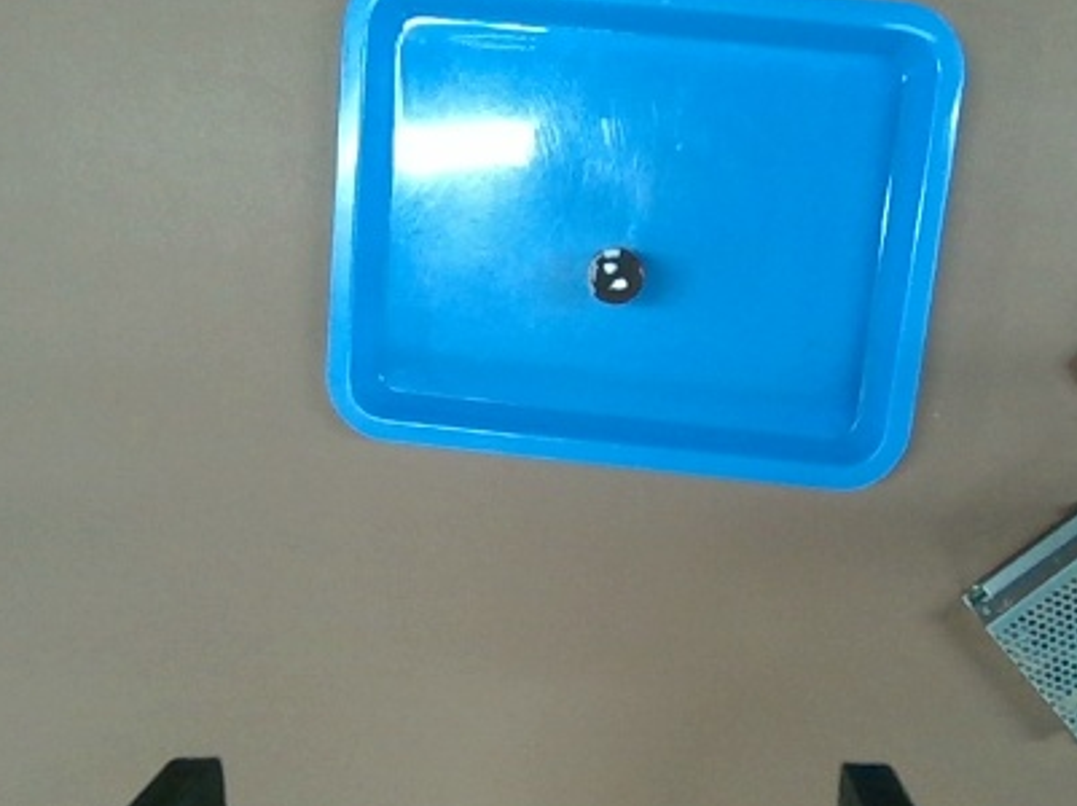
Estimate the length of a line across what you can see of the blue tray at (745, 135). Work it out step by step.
Physical size ≈ 33.0 cm
Edges: (340, 192), (936, 252)
Size in pixels = √((936 - 340)² + (252 - 192)²) = 599 px
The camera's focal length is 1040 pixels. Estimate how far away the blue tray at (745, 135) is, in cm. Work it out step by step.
Distance = focal length · physical size / size in pixels = 1040 · 33.0 / 599 = 57.3 cm
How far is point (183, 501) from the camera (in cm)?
64.7
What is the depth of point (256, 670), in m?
0.666
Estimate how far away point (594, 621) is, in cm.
64.8
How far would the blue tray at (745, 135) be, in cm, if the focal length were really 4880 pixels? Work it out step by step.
Distance = focal length · physical size / size in pixels = 4880 · 33.0 / 599 = 268.8 cm
